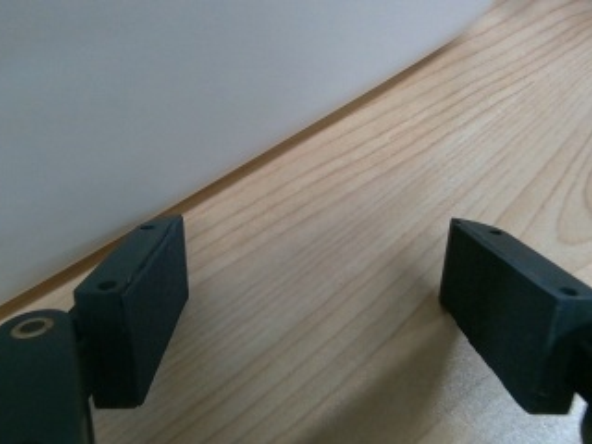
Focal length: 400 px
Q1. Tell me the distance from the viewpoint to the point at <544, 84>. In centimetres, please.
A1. 15.1 cm

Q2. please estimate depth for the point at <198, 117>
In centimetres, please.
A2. 8.4 cm

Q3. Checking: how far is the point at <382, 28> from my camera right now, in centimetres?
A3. 10.3 cm

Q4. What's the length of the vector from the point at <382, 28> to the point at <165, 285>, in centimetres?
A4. 8.2 cm

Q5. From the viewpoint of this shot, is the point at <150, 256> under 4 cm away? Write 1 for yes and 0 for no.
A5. 0

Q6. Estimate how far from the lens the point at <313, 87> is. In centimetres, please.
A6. 10.1 cm

